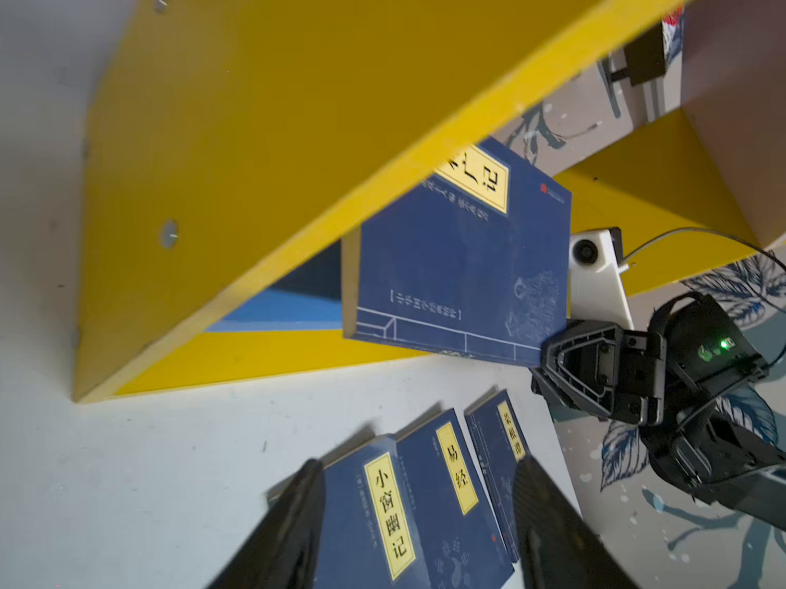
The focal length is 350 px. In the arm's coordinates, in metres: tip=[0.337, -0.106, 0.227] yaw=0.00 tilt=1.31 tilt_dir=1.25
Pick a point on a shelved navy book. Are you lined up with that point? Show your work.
Shelved navy book: pixel (453, 267)
Spot straight below the gripper: (123, 538)
Gap right in the image ~ 0.043 m
Gap up in the image ~ 0.101 m
Image right, in the arm's axes = (cos(yaw), sin(yaw)) = (cos(0.00), sin(0.00)) = (1.000, 0.000)
Image up, in the arm's axes = (-sin(yaw), cos(yaw)) = (0.000, 1.000)
Move = gap right * image right + gap up * image up = 0.043 * (1.000, 0.000) + 0.101 * (0.000, 1.000) = (0.043, 0.101) m
Target = tip + move = (0.337, -0.106) + (0.043, 0.101) = (0.380, -0.005) m
Length of the move = sqrt(0.043**2 + 0.101**2) = 0.110 m
Lined up (within 0.02 m)? 0.110 >= 0.02, so no
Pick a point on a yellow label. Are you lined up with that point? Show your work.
Yellow label: pixel (446, 434)
Spot straight below the gripper: (123, 538)
Gap right in the image ~ 0.297 m
Gap up in the image ~ 0.116 m
Image right, in the arm's axes = (cos(yaw), sin(yaw)) = (cos(0.00), sin(0.00)) = (1.000, 0.000)
Image up, in the arm's axes = (-sin(yaw), cos(yaw)) = (0.000, 1.000)
Move = gap right * image right + gap up * image up = 0.297 * (1.000, 0.000) + 0.116 * (0.000, 1.000) = (0.297, 0.116) m
Target = tip + move = (0.337, -0.106) + (0.297, 0.116) = (0.634, 0.010) m
Length of the move = sqrt(0.297**2 + 0.116**2) = 0.319 m
Lined up (within 0.02 m)? 0.319 >= 0.02, so no
